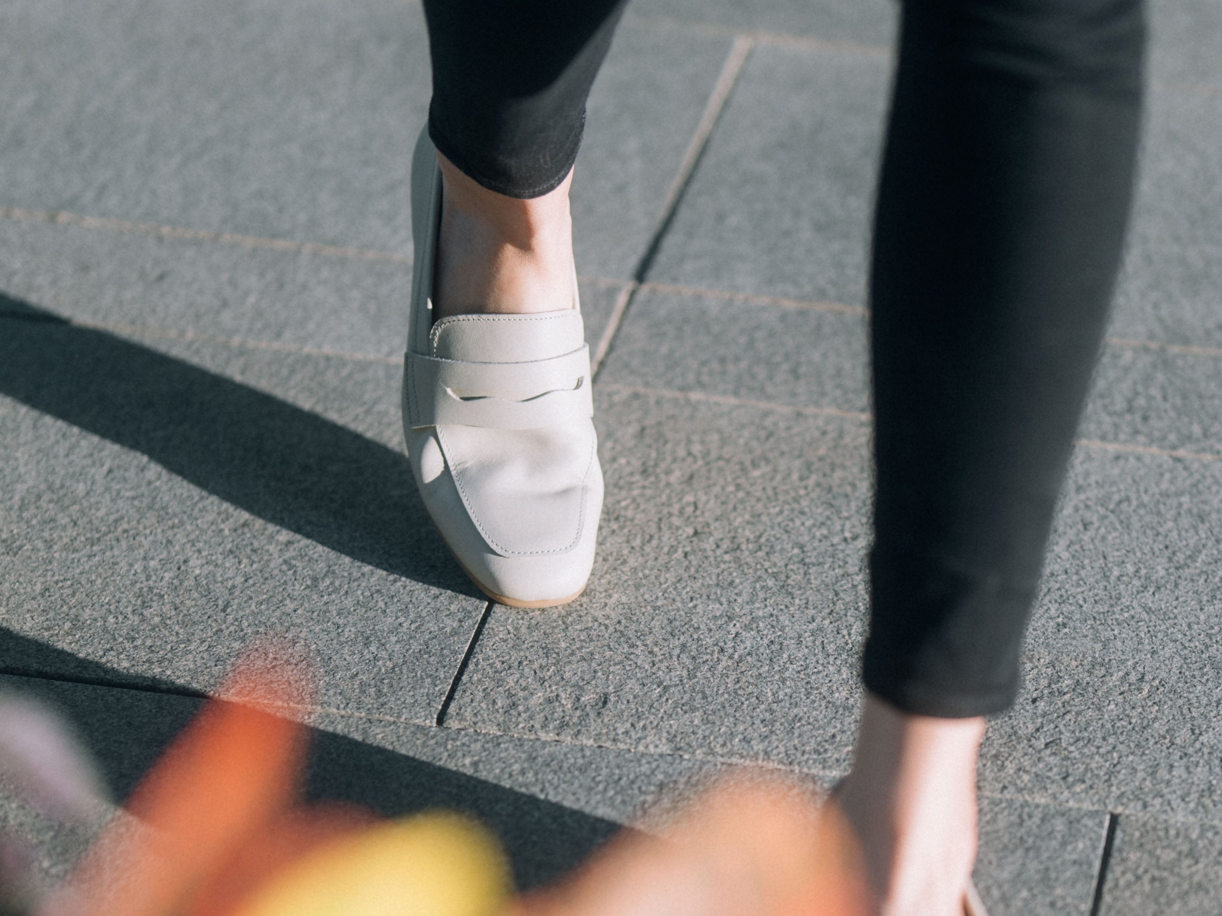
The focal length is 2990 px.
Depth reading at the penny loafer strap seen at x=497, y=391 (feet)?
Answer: About 4.4 feet.
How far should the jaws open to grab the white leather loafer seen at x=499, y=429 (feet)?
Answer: About 0.3 feet.
